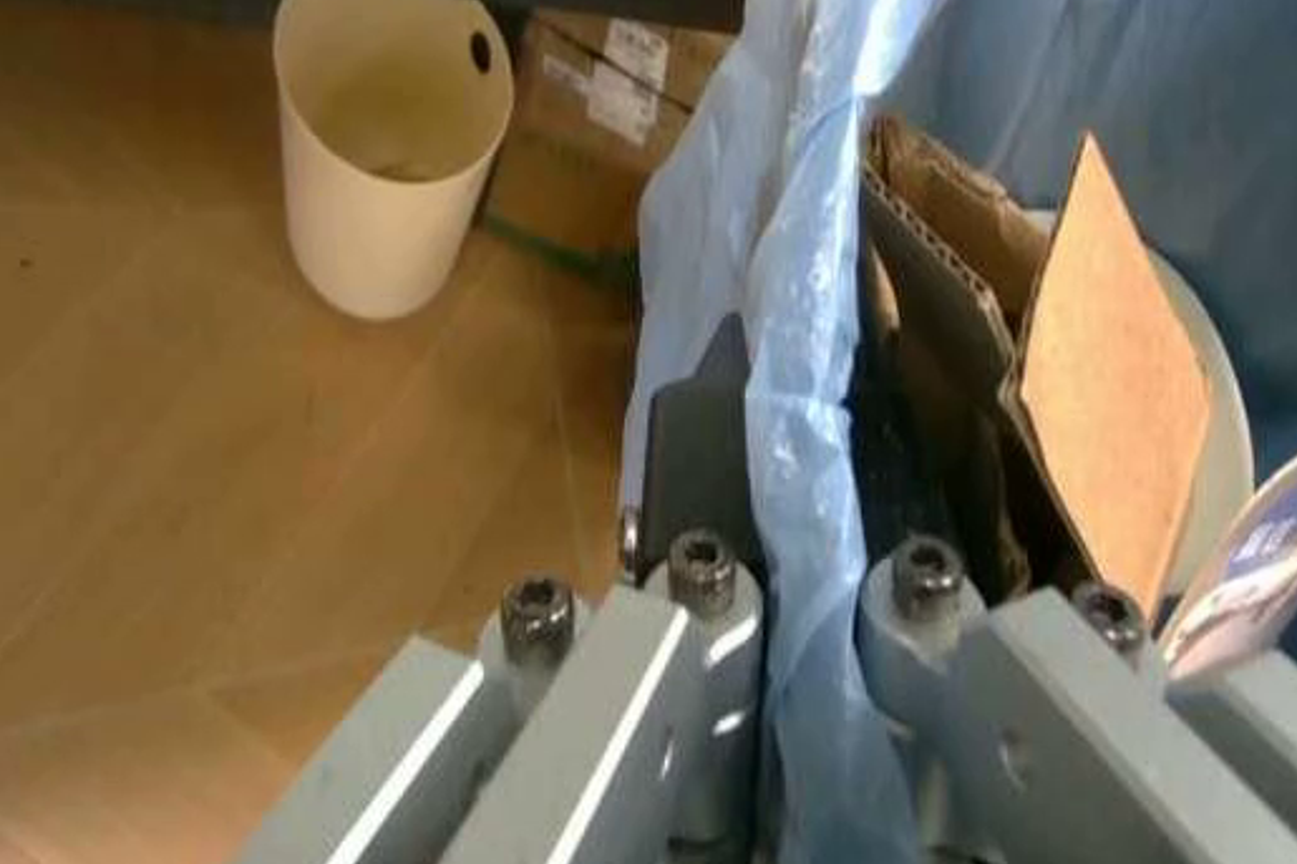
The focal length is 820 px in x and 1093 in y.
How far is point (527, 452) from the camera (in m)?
0.983
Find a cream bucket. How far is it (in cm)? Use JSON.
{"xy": [389, 134], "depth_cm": 97.4}
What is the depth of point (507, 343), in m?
1.019
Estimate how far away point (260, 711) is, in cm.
77.3
